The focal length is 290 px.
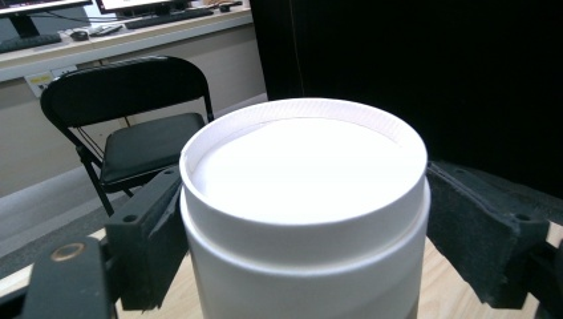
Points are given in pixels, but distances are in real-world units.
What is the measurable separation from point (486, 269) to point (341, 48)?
122.1 centimetres

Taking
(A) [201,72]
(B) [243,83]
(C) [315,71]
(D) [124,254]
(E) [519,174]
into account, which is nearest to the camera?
(D) [124,254]

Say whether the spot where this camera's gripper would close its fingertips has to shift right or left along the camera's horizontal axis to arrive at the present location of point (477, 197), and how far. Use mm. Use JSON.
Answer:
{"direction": "right", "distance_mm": 41}

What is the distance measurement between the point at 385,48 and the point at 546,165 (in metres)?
0.640

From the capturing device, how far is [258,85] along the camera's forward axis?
1.740 metres

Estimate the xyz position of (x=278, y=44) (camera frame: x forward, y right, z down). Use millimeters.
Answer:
(1303, -17, -522)

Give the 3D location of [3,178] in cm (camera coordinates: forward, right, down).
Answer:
(117.1, -113.8, 7.7)

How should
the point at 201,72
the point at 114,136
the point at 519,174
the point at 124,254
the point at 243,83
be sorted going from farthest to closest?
the point at 243,83, the point at 114,136, the point at 519,174, the point at 201,72, the point at 124,254

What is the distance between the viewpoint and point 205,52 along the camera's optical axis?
1.453 meters

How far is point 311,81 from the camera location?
1364 millimetres

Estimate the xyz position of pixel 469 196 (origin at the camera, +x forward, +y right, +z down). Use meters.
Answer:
(0.075, 0.049, 0.010)

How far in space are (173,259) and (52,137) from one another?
1478 mm

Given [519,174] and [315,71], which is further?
[315,71]

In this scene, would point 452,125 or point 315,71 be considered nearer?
point 452,125

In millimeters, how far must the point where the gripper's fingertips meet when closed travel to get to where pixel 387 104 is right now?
1168

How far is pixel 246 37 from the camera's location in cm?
156.4

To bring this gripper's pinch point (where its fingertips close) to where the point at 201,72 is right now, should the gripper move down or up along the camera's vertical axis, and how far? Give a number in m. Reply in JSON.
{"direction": "up", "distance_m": 0.265}

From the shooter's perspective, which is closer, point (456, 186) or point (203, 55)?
point (456, 186)

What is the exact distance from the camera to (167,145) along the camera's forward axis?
1055 mm

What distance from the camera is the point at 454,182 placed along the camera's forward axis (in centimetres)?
8.2

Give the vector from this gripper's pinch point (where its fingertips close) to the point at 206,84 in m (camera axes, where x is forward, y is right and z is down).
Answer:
(0.779, -0.243, -0.241)

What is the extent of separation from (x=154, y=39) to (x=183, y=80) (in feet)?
1.989

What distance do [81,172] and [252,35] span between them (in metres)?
1.105

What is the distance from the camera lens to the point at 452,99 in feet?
3.274

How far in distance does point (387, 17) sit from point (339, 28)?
0.643 ft

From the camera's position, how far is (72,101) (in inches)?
30.22

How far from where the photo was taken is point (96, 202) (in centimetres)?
144.5
